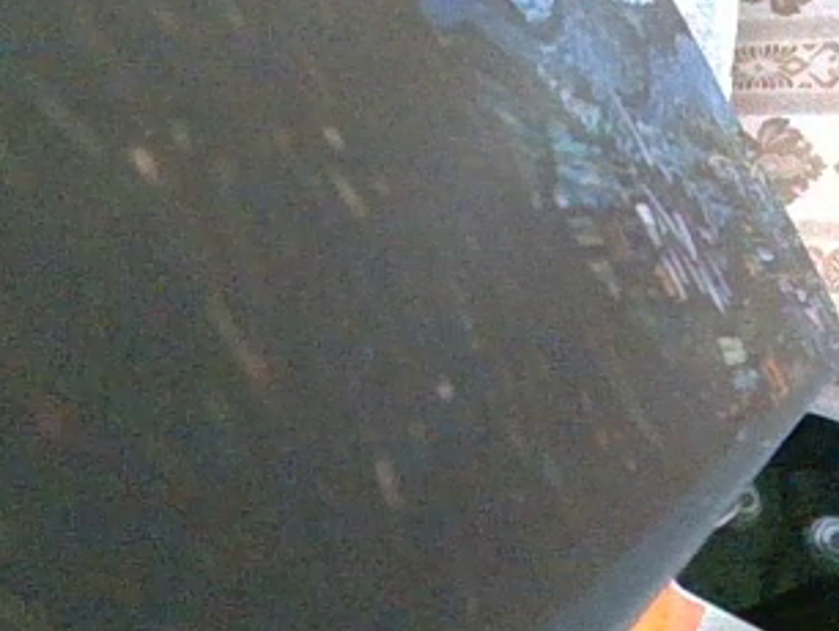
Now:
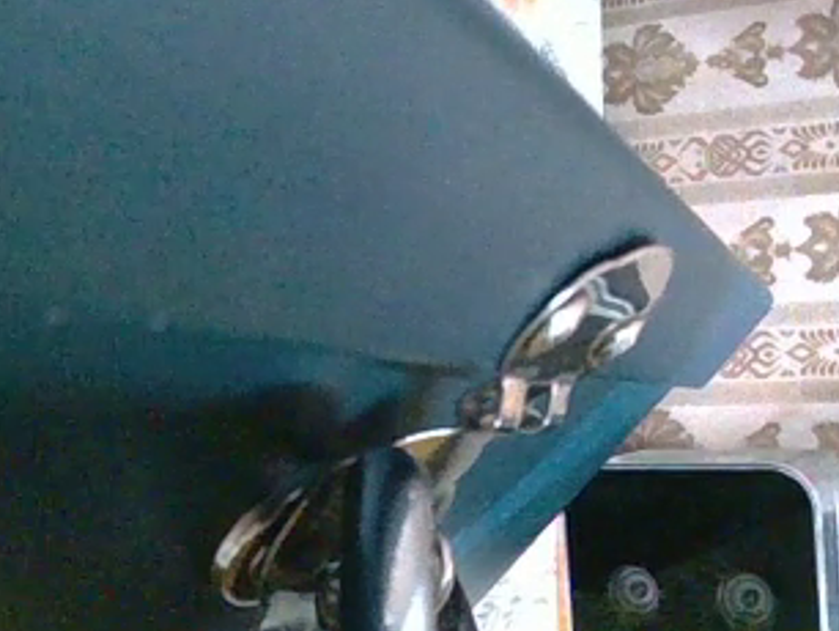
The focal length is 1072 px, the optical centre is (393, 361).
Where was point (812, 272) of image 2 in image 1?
out of view
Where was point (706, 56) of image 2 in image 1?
out of view
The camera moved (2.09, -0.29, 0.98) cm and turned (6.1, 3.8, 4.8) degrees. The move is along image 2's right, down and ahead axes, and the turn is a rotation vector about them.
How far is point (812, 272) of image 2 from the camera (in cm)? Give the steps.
Same point in image 1: out of view, so can't triangulate
Depth ≈ 72.1 cm
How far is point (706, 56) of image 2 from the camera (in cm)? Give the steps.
Same point in image 1: out of view, so can't triangulate
Depth ≈ 76.5 cm
